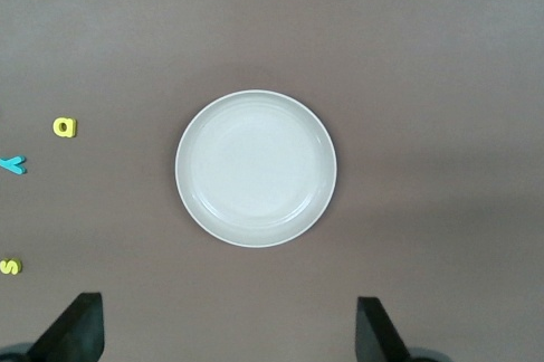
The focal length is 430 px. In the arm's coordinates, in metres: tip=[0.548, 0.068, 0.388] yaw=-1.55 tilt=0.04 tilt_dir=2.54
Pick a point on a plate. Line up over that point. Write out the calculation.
Plate: pixel (255, 162)
Where the gripper would land: (258, 148)
Offset right in the picture ~ -0.004 m
Offset up in the picture ~ -0.018 m
Picture right, in the arm's axes = (cos(yaw), sin(yaw)) = (cos(-1.55), sin(-1.55)) = (0.021, -1.000)
Picture up, in the arm's axes = (-sin(yaw), cos(yaw)) = (1.000, 0.021)
Move = offset right * picture right + offset up * picture up = -0.004 * (0.021, -1.000) + (-0.018) * (1.000, 0.021) = (-0.018, 0.004) m
Target = tip + move = (0.548, 0.068) + (-0.018, 0.004) = (0.530, 0.072) m
Length of the move = sqrt((-0.018)**2 + 0.004**2) = 0.018 m
Already lined up (within 0.02 m)? 0.018 < 0.02, so yes
